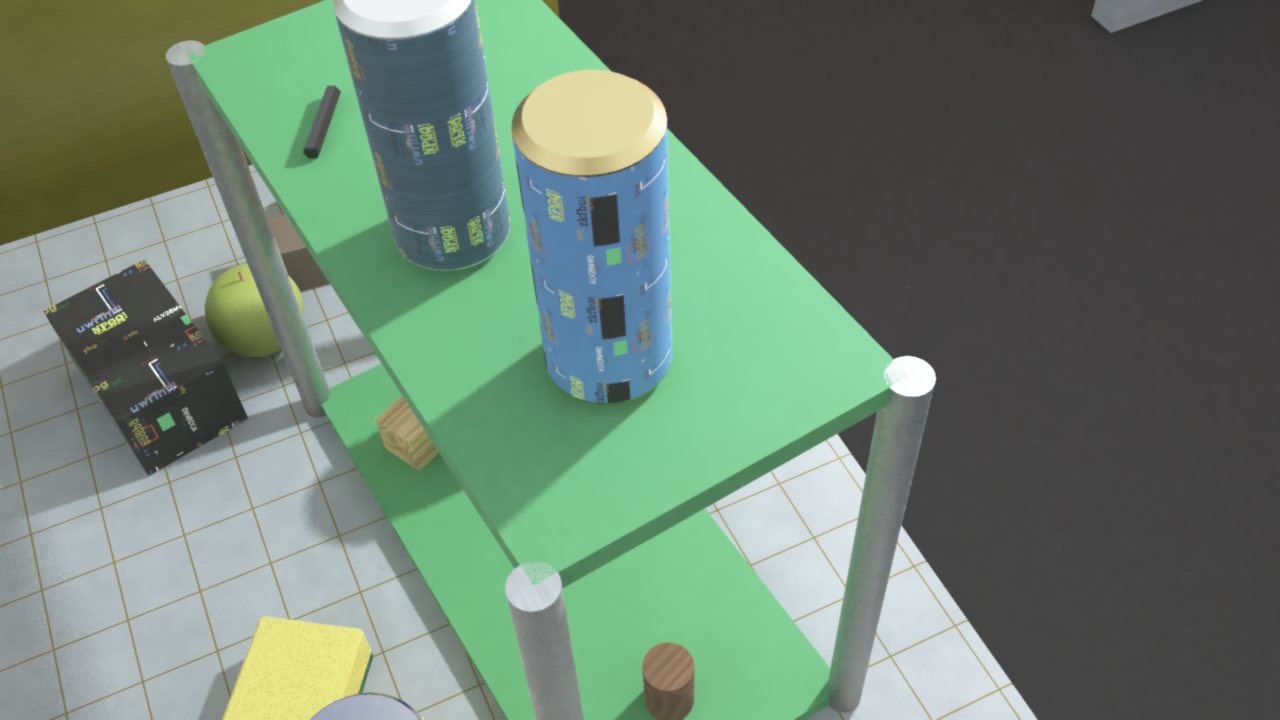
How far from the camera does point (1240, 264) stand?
2.036 meters

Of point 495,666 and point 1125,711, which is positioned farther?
point 1125,711

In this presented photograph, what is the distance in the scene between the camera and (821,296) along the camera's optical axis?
562mm

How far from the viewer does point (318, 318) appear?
978 millimetres

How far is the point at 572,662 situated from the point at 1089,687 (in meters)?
1.265

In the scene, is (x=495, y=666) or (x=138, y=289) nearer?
(x=495, y=666)

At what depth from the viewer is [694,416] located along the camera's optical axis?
52.4cm

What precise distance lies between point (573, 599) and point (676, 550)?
2.87 inches

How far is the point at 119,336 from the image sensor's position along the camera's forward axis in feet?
2.912

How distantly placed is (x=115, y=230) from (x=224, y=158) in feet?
1.209

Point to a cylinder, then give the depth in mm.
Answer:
[668, 681], 725 mm

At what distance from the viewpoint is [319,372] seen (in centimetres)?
89.1

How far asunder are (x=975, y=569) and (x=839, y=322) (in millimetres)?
1253

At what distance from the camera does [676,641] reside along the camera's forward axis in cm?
78.8

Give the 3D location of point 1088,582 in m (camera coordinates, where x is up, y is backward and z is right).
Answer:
(-0.292, -1.699, 0.588)

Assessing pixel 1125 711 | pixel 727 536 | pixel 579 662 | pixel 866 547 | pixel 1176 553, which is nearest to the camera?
pixel 866 547

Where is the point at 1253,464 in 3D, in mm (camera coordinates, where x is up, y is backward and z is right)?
(-145, -1804, 854)

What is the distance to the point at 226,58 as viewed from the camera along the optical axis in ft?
2.227
